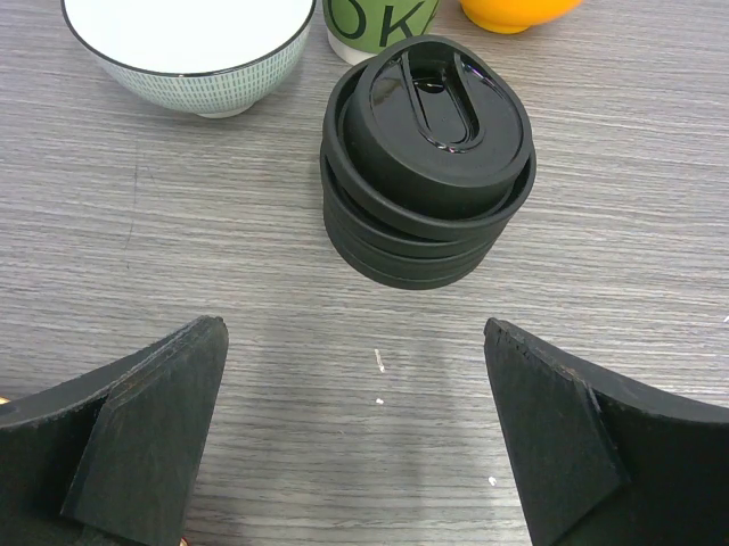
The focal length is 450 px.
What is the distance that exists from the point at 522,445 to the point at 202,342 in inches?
3.66

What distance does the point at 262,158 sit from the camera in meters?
0.239

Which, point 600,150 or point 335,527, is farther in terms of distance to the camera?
point 600,150

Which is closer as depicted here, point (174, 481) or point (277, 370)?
point (174, 481)

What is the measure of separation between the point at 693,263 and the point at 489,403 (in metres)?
0.139

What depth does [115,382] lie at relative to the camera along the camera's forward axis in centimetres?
9.3

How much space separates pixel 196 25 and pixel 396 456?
0.242 m

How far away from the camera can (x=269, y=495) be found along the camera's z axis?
172mm

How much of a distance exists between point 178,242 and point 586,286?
201mm

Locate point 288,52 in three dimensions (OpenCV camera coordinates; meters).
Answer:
(-0.035, -0.101, 0.201)

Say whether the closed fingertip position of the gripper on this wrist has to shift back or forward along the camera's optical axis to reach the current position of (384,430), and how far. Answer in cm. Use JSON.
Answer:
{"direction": "forward", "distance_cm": 3.6}

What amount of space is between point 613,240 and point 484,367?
104mm

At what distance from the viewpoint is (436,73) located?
0.597 feet

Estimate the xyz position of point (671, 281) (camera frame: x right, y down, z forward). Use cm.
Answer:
(15.7, 0.3, 22.7)

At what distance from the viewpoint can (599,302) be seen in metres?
0.218

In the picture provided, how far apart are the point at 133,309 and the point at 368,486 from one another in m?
0.127

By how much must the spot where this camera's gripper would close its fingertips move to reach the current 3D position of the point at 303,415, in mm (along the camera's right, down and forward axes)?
(-22, 40, 36)

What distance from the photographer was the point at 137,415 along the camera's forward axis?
0.298 ft

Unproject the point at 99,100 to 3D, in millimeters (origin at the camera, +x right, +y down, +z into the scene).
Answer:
(-149, -98, 248)

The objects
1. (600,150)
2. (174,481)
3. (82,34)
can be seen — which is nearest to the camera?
(174,481)

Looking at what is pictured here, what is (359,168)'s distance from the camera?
16.3 cm

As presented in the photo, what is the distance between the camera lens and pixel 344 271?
21.5 centimetres

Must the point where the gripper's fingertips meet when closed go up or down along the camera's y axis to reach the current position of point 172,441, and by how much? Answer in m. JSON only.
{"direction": "down", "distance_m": 0.022}

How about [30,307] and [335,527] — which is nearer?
[335,527]

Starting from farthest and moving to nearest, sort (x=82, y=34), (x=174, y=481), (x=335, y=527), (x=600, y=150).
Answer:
(x=600, y=150)
(x=82, y=34)
(x=335, y=527)
(x=174, y=481)

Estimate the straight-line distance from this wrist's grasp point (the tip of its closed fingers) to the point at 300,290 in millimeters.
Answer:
66

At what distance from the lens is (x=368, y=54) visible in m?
0.259
